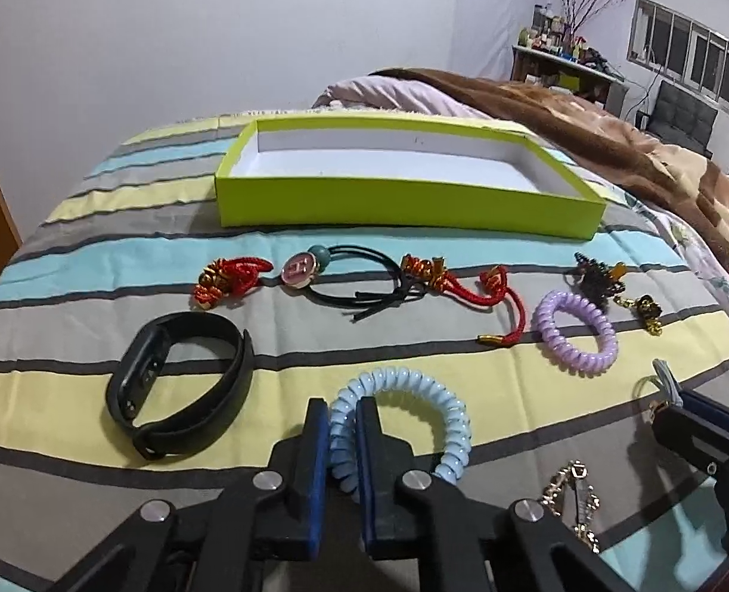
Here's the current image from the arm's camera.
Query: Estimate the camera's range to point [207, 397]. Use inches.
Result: 4.5 in
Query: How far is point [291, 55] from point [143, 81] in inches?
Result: 21.9 in
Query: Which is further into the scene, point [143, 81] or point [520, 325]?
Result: Point [143, 81]
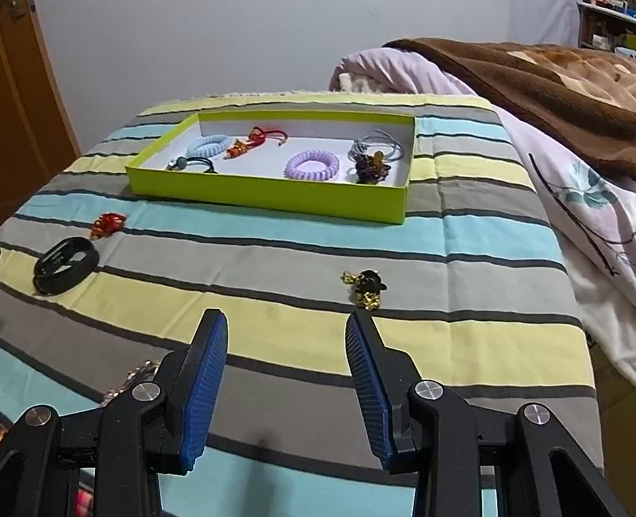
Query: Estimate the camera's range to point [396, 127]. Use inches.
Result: 14.9 in
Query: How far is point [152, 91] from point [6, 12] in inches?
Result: 27.0 in
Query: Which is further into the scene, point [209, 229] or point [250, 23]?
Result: Point [250, 23]
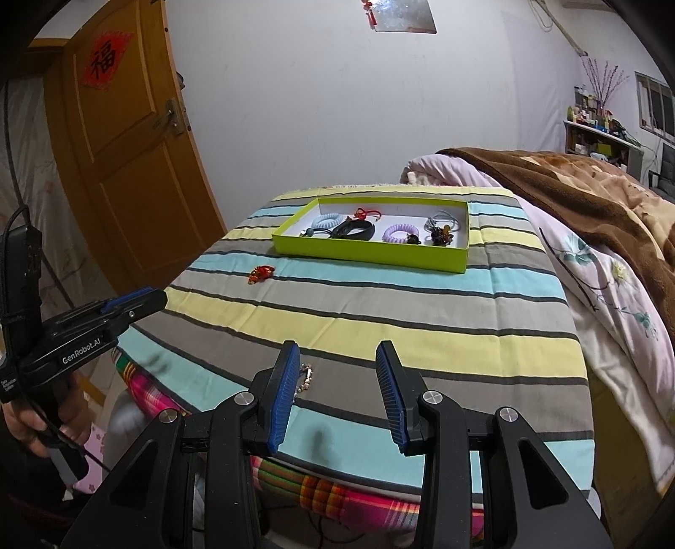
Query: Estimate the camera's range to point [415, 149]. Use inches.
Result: 52.6 in
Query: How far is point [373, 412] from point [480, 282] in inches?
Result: 7.3 in
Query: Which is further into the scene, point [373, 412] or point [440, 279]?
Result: Point [440, 279]
